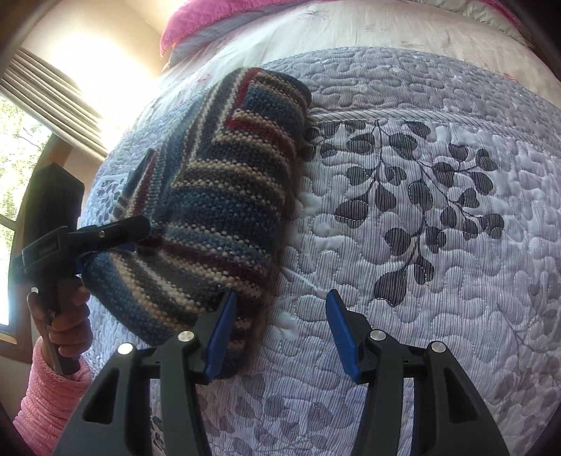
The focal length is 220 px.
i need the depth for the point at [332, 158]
Its depth is about 181 millimetres.
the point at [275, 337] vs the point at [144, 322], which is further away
Looks like the point at [275, 337].
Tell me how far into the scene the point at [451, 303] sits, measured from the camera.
111 millimetres from the camera.
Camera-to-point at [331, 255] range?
Around 158 millimetres.
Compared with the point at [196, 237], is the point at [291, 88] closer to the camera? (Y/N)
N.
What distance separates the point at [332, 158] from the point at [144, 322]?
Best guess: 204 millimetres.
